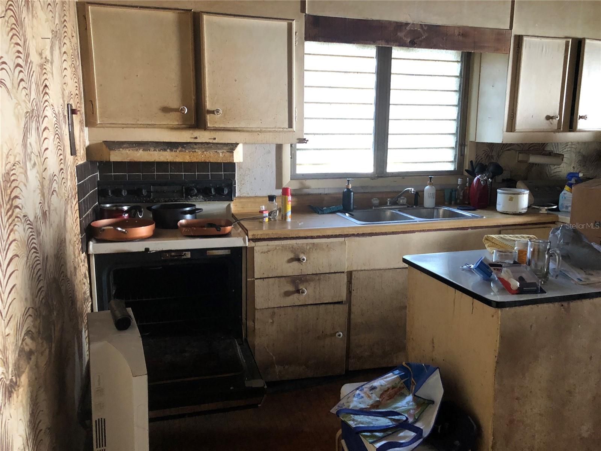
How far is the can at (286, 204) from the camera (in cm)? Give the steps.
Edges: (286, 186), (286, 221)
True size ~ 20.3 cm
Size in pixels = 221 - 186 = 35 px
Focal length ~ 490 px
Depth = focal length * true size / size in pixels = 490 * 20.3 / 35 = 284.2 cm
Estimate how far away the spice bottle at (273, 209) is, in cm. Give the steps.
Edges: (270, 194), (275, 220)
True size ~ 15.6 cm
Size in pixels = sqrt((275 - 270)**2 + (220 - 194)**2) = 26 px
Depth = focal length * true size / size in pixels = 490 * 15.6 / 26 = 294.0 cm
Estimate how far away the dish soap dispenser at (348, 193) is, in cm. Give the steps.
Edges: (347, 178), (347, 212)
True size ~ 22.6 cm
Size in pixels = 212 - 178 = 34 px
Depth = focal length * true size / size in pixels = 490 * 22.6 / 34 = 325.7 cm
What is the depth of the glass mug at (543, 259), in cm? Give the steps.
Edges: (543, 239), (543, 283)
True size ~ 13.4 cm
Size in pixels = 283 - 239 = 44 px
Depth = focal length * true size / size in pixels = 490 * 13.4 / 44 = 149.2 cm
